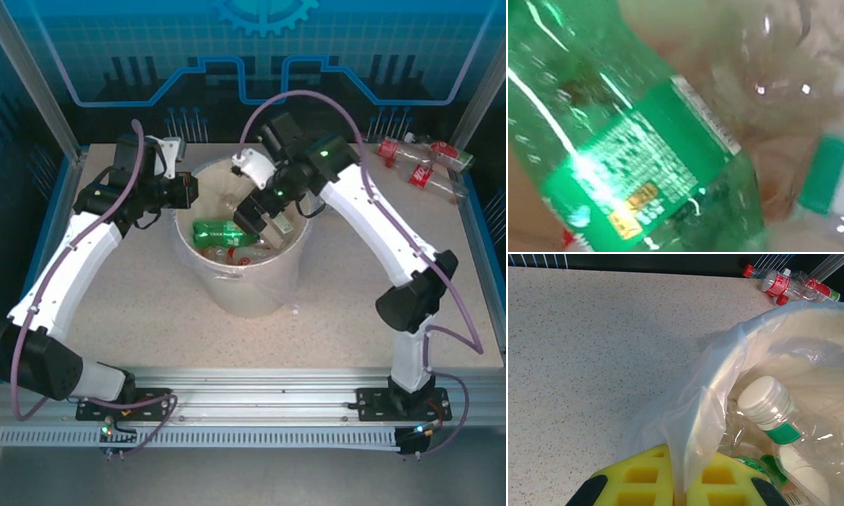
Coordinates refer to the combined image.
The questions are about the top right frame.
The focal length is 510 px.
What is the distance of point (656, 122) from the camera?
6.19 inches

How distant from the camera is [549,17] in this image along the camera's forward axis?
16.8 cm

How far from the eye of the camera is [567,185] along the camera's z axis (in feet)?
0.52

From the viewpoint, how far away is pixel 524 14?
0.553 ft

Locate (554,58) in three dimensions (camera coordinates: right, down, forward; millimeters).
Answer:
(-37, -21, 165)

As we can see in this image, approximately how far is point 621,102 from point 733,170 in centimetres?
4.1

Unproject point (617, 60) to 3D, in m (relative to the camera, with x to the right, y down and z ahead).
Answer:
(-0.018, -0.020, 0.165)

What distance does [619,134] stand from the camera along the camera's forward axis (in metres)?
0.16

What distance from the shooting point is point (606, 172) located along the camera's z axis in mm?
156

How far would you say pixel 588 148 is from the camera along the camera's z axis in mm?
157

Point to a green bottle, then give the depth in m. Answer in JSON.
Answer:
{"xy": [617, 153], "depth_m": 0.155}

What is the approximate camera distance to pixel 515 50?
0.17 m
